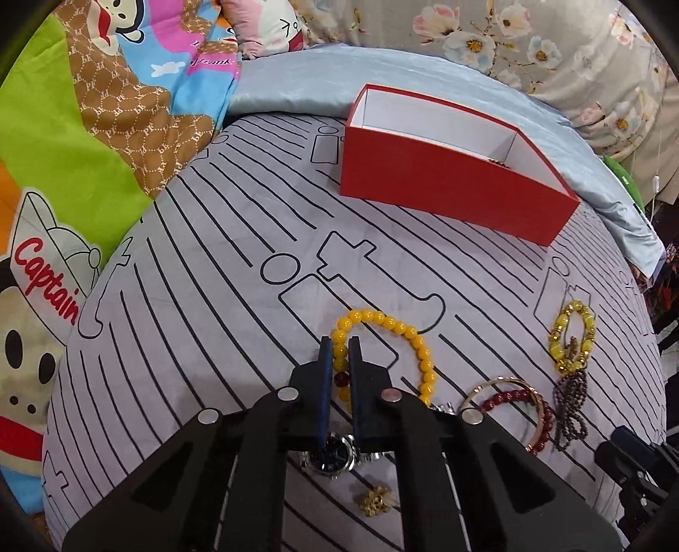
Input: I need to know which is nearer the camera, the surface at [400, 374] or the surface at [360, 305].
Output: the surface at [400, 374]
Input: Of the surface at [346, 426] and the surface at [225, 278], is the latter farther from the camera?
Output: yes
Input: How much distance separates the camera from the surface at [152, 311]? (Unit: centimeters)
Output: about 14.0cm
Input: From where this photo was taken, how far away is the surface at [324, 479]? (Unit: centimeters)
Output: about 10.0cm
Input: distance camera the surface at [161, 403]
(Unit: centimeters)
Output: about 10.9cm
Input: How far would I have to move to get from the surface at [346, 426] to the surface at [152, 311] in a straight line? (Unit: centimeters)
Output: about 14.1cm
